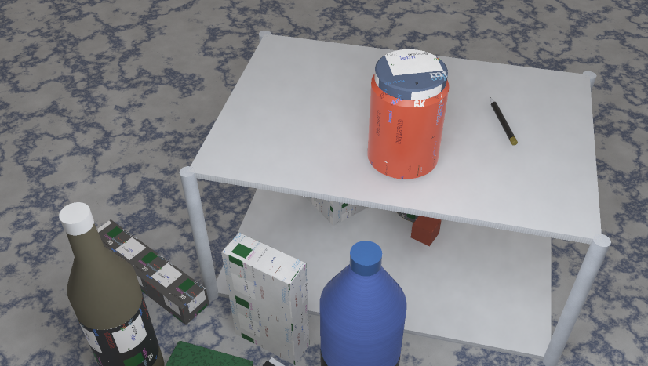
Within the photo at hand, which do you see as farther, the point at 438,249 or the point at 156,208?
the point at 156,208

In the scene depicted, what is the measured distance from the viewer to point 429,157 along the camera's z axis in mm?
768

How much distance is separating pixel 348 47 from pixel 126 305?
48.6cm

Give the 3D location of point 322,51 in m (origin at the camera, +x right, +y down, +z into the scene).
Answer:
(-0.002, -0.193, 0.982)

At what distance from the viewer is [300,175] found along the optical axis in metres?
0.794

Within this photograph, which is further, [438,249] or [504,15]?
[504,15]

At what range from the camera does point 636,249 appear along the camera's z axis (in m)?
1.027

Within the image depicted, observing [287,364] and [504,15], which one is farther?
[504,15]

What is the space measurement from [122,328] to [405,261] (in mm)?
426

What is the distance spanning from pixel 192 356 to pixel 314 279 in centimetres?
20.8

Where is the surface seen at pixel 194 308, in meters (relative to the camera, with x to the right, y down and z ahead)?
(-0.179, 0.174, 0.933)

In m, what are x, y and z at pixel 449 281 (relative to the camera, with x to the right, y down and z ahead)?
(0.183, 0.143, 0.974)

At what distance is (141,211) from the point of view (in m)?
1.091

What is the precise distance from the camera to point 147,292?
0.961 metres

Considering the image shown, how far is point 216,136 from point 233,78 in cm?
53.2

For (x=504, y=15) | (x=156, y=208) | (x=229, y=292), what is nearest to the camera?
(x=229, y=292)

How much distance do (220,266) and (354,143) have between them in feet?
1.026

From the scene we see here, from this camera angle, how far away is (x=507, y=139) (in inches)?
32.98

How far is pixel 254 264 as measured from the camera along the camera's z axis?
2.579ft

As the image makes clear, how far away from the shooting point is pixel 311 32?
4.841 feet

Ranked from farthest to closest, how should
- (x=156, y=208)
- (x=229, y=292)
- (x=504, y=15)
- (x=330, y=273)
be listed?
(x=504, y=15) → (x=156, y=208) → (x=330, y=273) → (x=229, y=292)

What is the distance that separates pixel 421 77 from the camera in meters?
0.711

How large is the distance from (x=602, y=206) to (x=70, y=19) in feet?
3.886
